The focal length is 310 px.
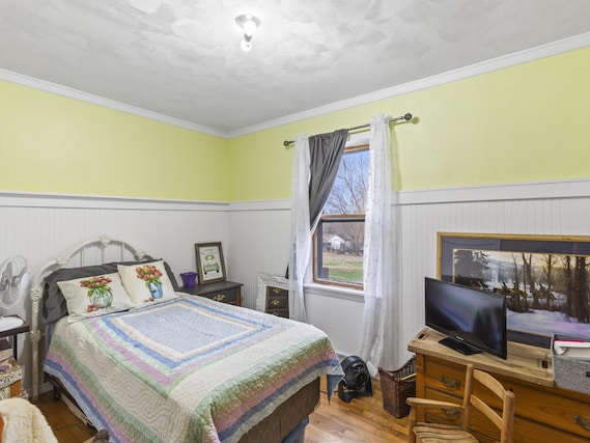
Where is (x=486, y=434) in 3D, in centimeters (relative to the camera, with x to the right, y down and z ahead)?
(118, 131, 189)

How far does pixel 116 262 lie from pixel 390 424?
2800 mm

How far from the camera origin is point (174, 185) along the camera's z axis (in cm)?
364

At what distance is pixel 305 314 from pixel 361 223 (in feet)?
3.73

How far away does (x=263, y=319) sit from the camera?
2.43m

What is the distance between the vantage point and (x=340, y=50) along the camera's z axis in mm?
2166

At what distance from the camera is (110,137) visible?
3.11 meters

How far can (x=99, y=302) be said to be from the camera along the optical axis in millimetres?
2541

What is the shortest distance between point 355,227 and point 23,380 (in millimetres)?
3191

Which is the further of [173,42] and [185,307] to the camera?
[185,307]

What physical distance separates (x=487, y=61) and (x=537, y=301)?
1.77 m

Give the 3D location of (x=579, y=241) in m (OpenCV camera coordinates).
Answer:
(1.83, 0.13, 1.97)

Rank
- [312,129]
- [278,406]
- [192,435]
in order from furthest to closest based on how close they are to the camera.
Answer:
[312,129], [278,406], [192,435]

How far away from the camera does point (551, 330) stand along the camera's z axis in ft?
6.68

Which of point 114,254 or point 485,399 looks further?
point 114,254

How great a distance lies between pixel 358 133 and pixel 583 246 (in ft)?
6.26

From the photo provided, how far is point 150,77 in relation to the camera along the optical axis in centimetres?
257

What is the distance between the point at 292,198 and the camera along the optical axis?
333 cm

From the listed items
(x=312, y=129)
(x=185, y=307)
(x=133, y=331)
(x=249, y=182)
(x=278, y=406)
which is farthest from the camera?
(x=249, y=182)

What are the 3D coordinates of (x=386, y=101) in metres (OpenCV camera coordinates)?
(0.84, -1.11, 2.82)

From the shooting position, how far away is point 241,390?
1.55 m

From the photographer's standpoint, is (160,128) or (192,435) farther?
(160,128)

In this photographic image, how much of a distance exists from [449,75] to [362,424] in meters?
2.78
